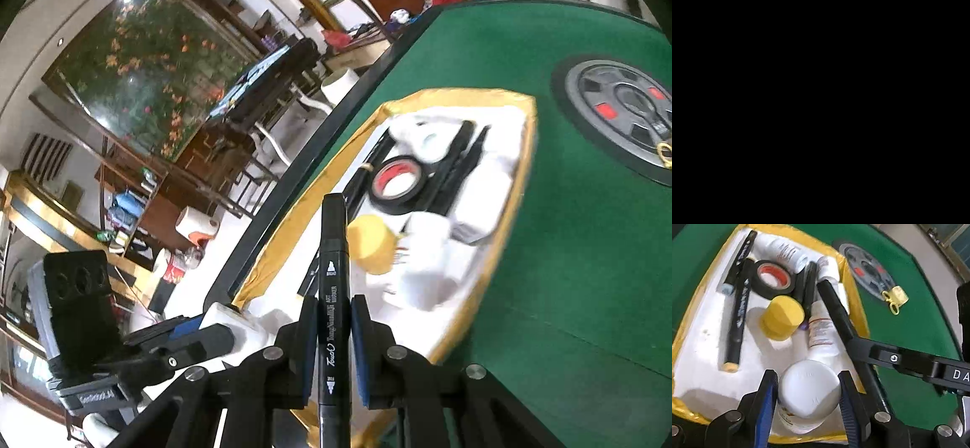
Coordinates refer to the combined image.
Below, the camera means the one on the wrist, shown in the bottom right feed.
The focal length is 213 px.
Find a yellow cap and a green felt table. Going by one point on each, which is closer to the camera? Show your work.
Yellow cap: pixel (782, 317), depth ≈ 21.5 cm
Green felt table: pixel (906, 331), depth ≈ 43.0 cm
Comparison: 21.5 < 43.0
Closer: yellow cap
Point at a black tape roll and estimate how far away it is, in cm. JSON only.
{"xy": [774, 279], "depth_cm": 28.3}
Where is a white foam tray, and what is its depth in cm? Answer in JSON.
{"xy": [682, 331], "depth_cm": 14.5}
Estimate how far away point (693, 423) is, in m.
0.14
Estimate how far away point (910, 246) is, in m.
1.77
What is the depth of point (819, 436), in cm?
17.6
